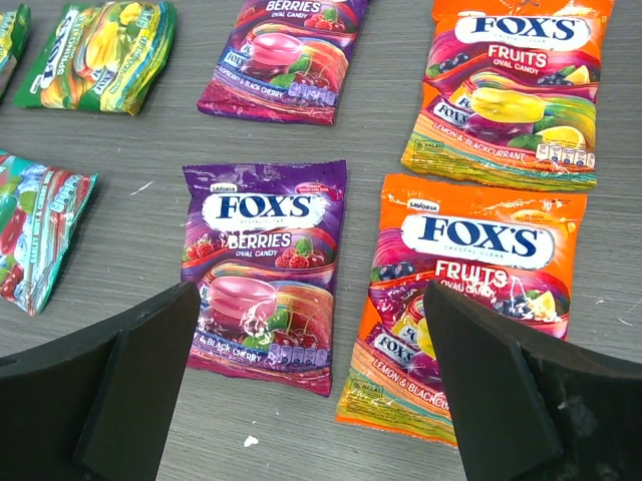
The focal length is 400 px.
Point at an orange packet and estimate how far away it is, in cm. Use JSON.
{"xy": [507, 117], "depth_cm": 29.0}
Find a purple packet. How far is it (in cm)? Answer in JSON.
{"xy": [264, 224], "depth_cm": 30.3}
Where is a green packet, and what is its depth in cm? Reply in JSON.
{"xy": [103, 55], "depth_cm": 38.9}
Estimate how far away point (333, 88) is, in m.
0.334
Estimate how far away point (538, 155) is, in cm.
27.8
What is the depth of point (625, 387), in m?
0.053
